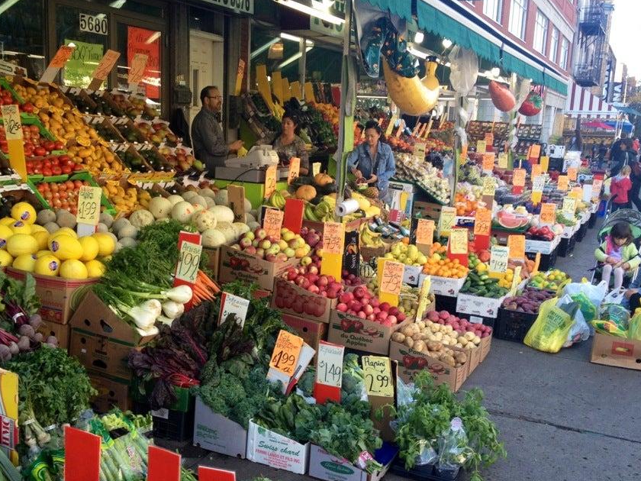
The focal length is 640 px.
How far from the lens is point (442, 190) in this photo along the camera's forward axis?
10.2 m

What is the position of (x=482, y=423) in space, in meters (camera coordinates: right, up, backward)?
(0.96, -1.09, -3.77)

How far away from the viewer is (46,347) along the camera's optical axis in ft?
11.5

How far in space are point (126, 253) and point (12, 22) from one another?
14.8 ft

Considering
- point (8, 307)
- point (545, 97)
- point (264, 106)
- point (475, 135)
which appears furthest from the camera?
point (545, 97)

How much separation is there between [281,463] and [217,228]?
2.32m

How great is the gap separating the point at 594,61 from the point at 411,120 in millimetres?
45792

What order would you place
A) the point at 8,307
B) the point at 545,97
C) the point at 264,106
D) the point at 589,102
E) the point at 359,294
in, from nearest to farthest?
the point at 8,307 < the point at 359,294 < the point at 264,106 < the point at 589,102 < the point at 545,97

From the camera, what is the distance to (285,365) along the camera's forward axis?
409 cm

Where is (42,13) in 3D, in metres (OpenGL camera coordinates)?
(-3.35, 2.73, -7.68)

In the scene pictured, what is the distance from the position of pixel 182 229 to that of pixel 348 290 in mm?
1596

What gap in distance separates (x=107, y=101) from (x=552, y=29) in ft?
118

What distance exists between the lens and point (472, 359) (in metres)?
5.50

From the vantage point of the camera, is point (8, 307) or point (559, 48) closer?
point (8, 307)

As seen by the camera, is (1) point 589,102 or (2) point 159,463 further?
(1) point 589,102

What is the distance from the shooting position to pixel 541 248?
30.9 ft

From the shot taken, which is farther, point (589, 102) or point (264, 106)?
point (589, 102)

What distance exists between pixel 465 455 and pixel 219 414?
4.88 feet

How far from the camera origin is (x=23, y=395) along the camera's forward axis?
315 centimetres

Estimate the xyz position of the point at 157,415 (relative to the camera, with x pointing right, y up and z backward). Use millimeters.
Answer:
(-1050, -1128, -4093)

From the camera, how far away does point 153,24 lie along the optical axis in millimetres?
9350

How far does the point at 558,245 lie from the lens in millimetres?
10707

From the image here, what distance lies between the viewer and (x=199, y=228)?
5369 mm
